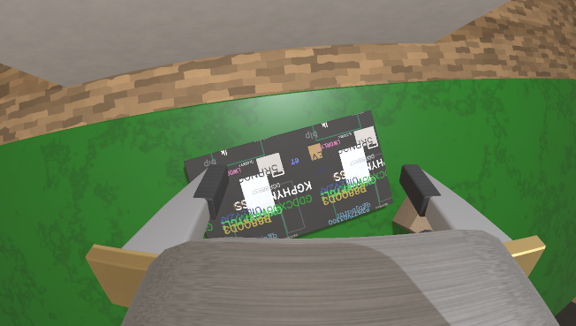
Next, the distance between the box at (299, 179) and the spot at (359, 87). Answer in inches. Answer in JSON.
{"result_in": 5.7}
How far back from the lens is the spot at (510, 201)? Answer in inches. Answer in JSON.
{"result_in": 16.3}
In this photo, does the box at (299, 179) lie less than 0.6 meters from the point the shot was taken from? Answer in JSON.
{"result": true}
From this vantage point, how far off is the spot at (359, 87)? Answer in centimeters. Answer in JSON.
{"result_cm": 36.5}
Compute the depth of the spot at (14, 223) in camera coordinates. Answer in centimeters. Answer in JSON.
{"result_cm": 30.5}
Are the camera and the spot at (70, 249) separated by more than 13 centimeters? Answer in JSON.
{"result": true}
